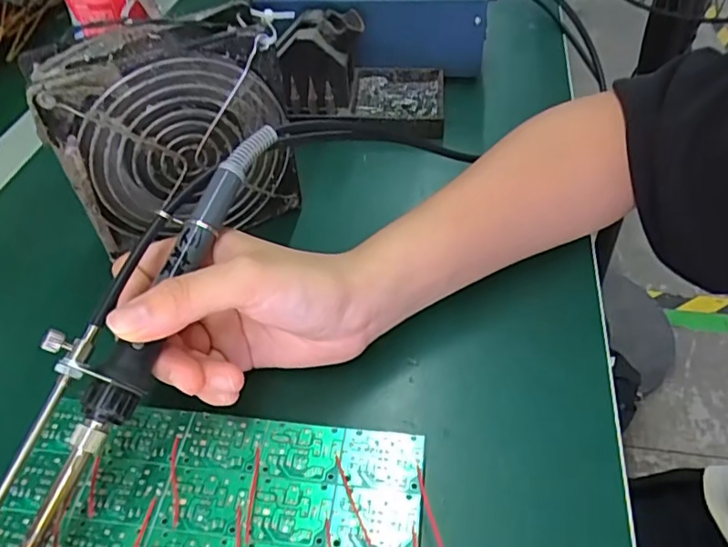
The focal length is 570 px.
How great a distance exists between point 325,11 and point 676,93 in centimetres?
24.4

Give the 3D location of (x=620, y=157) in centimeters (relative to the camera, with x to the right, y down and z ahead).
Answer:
(13.8, -6.3, 30.7)

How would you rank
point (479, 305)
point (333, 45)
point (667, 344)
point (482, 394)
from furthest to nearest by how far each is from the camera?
point (667, 344) > point (333, 45) > point (479, 305) > point (482, 394)

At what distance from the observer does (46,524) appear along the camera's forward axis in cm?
20.9

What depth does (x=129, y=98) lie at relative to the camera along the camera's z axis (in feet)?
0.914

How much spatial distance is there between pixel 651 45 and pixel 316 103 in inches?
23.38

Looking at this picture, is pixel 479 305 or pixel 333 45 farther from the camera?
pixel 333 45

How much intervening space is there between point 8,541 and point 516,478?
0.209 metres

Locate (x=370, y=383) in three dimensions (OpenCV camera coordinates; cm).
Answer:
(0.3, 5.4, 28.5)

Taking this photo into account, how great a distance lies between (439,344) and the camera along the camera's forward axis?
11.70 inches

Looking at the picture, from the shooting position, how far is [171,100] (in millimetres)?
289

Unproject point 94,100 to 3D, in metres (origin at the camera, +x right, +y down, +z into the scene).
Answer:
(-0.126, -0.081, 0.271)

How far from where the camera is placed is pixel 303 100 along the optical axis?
0.420 meters

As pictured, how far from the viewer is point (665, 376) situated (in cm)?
114.4

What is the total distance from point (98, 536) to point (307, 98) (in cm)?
30.6

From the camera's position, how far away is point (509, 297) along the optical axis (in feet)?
1.042

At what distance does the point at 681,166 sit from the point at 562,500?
170 millimetres

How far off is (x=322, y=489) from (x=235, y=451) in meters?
0.042

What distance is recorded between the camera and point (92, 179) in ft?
0.967

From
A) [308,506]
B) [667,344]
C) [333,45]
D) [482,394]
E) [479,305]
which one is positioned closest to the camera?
[308,506]

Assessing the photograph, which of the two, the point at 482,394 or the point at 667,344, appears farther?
the point at 667,344

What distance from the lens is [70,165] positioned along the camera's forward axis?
28.5 centimetres

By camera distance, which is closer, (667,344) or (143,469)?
(143,469)
